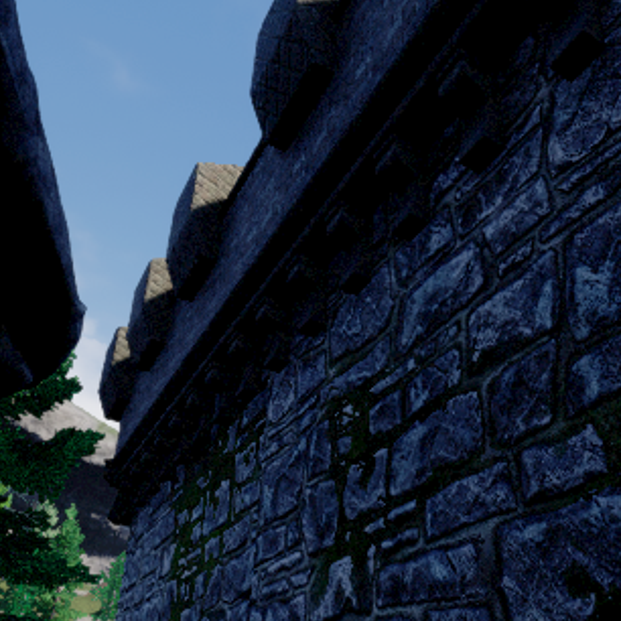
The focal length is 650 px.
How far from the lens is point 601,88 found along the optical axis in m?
4.17

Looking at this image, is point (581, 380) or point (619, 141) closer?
point (581, 380)

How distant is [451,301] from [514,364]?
107 centimetres

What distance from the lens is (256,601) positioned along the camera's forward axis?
6.97 m

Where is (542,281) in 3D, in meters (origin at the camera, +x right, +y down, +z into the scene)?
(1.52, -0.19, 4.11)

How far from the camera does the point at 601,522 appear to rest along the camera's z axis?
3.05 metres

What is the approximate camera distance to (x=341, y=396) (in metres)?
6.45

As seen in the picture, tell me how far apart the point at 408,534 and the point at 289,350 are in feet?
12.7

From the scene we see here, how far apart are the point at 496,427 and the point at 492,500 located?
0.49 m

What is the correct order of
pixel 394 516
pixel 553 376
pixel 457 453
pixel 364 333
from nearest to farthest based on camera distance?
pixel 553 376
pixel 457 453
pixel 394 516
pixel 364 333

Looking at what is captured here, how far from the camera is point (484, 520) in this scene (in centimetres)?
391

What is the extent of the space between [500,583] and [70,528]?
6478cm

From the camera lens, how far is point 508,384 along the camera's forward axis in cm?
411

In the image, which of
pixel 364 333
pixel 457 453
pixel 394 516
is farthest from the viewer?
pixel 364 333

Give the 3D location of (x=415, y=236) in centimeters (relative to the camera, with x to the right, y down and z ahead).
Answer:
(97, -64, 596)

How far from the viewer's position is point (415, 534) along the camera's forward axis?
4.57 metres

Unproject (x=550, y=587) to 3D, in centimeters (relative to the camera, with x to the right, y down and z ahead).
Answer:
(131, 151, 321)

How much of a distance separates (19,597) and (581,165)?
75255 mm

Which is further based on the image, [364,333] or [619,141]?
[364,333]

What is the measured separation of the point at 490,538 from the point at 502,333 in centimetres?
140

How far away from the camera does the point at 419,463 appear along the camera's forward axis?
4.81 meters

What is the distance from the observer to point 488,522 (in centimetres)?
387
